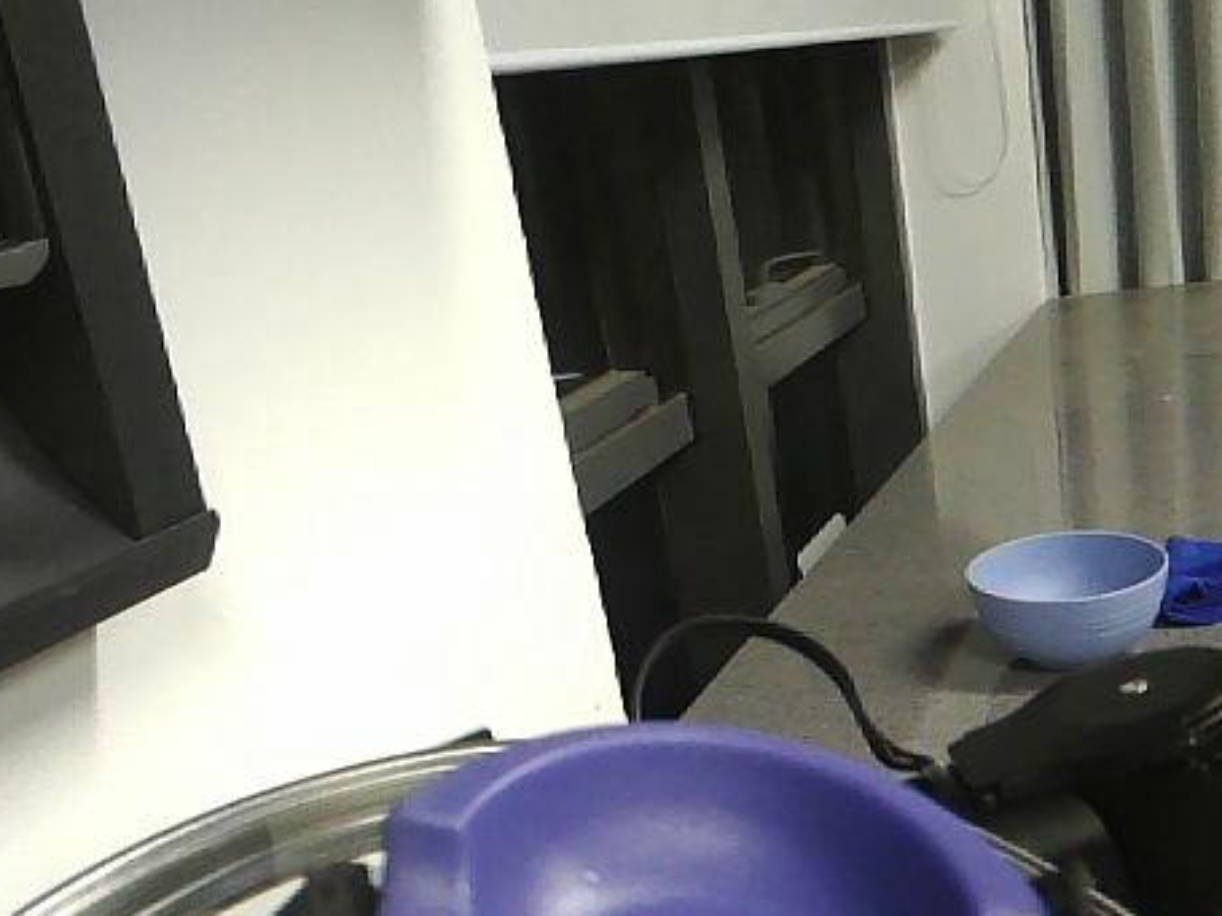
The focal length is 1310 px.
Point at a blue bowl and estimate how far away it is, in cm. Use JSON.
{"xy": [1105, 581], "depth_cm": 99.3}
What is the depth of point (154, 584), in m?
0.487
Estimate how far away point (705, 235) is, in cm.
162.1
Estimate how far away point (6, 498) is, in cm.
46.0
